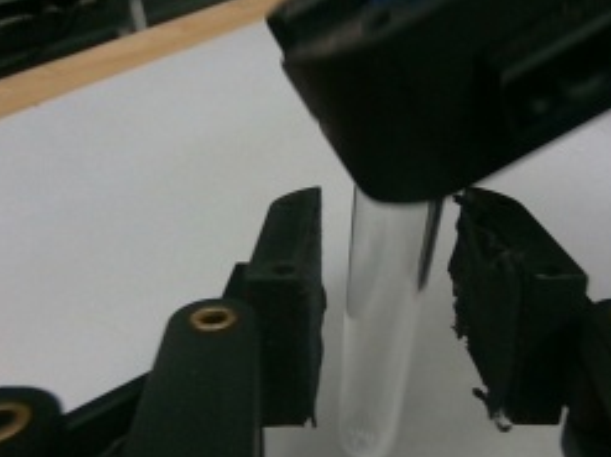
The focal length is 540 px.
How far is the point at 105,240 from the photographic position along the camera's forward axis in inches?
10.87

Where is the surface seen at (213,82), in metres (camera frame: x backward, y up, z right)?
(-0.390, 0.105, -0.065)

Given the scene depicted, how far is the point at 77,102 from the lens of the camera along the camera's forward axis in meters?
0.374

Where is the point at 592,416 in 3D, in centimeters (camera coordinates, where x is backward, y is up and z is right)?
(-6.9, -2.5, 3.8)

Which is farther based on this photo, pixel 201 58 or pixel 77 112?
pixel 201 58

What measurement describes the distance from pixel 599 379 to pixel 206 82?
0.365m

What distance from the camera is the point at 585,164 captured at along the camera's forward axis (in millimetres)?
310

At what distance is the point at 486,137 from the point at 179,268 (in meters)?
0.216

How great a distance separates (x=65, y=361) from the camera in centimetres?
22.6

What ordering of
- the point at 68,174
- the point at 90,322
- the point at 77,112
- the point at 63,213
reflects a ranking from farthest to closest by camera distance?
the point at 77,112
the point at 68,174
the point at 63,213
the point at 90,322

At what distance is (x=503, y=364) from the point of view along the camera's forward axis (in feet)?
0.264

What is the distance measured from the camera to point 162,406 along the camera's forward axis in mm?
59

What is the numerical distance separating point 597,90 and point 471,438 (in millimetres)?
168

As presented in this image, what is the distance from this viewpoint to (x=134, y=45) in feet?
1.584

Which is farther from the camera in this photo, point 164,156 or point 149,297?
point 164,156

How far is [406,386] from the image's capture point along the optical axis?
211 mm

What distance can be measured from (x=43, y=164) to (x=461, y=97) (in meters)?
0.316
